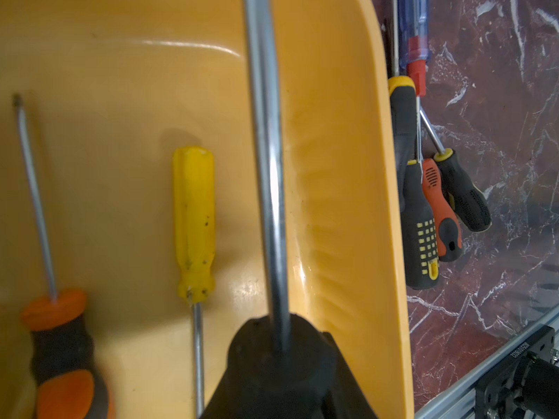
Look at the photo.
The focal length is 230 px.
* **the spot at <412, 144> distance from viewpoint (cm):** 16.2
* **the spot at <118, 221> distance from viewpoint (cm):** 10.9
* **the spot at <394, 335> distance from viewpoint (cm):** 10.9
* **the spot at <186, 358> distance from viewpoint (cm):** 12.7
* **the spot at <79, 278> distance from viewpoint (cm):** 10.5
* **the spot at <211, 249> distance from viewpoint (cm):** 11.2
